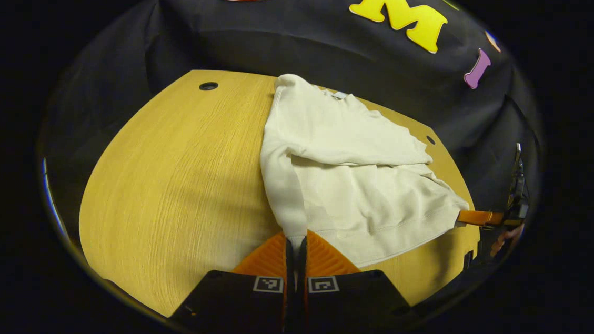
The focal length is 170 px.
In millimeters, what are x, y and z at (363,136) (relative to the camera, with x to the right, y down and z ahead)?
(143, -73, 334)

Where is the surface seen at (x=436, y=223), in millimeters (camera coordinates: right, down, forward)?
(247, 118, 206)

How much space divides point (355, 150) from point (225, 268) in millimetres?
290

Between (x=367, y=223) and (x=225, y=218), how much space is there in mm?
188

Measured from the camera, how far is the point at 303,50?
1.253ft

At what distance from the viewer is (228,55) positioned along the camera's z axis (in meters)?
0.39

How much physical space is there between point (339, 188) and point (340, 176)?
2.2 centimetres

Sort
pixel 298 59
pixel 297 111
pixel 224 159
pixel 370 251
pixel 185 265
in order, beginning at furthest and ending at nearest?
pixel 298 59, pixel 297 111, pixel 224 159, pixel 370 251, pixel 185 265

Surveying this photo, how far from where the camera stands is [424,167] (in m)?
0.33

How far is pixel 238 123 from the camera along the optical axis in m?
0.29

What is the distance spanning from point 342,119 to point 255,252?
1.102ft

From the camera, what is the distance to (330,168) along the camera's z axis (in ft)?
0.85

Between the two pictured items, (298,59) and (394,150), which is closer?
(394,150)

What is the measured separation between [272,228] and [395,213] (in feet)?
0.62

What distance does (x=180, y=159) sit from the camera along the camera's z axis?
0.697ft

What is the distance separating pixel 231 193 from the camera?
0.20 metres

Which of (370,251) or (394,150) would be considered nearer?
(370,251)

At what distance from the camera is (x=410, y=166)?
31.5cm

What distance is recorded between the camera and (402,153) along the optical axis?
1.103 feet

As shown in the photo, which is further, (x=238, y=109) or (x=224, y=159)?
(x=238, y=109)

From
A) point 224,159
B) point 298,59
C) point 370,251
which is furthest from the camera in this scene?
point 298,59

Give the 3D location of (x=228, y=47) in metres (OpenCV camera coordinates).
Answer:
(-0.214, -0.416, 0.361)

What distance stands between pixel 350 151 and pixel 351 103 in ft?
0.76
